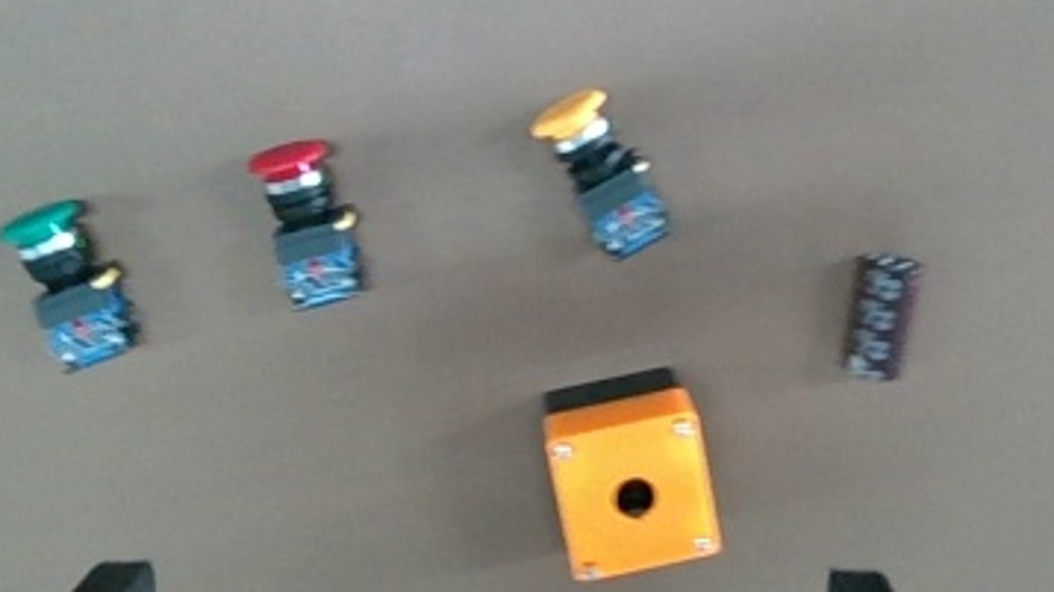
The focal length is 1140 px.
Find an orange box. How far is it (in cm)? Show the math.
Pixel: (625, 457)
Edges: (611, 381), (650, 566)
Size in pixels = sqrt((650 - 611)^2 + (566 - 381)^2) = 189 px
Physical size ≈ 9.4 cm
Distance = focal length * physical size / size in pixels = 1140 * 9.4 / 189 = 56.7 cm
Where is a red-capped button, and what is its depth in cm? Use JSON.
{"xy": [287, 163], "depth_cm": 54.8}
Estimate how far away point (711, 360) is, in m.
0.612
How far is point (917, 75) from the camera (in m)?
0.588
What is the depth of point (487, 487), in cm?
61.8
